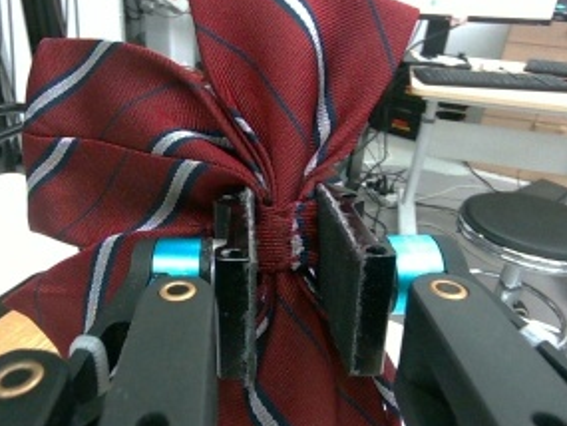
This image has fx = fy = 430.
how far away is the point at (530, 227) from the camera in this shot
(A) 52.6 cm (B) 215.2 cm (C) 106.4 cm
C
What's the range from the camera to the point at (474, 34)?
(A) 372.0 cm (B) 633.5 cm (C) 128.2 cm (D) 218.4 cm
D
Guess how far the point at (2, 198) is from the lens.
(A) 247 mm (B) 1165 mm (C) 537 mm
C
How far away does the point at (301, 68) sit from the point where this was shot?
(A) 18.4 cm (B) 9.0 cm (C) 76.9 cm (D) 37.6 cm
B
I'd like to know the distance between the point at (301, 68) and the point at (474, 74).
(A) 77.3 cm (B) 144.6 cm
B
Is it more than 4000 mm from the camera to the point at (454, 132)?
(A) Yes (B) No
B
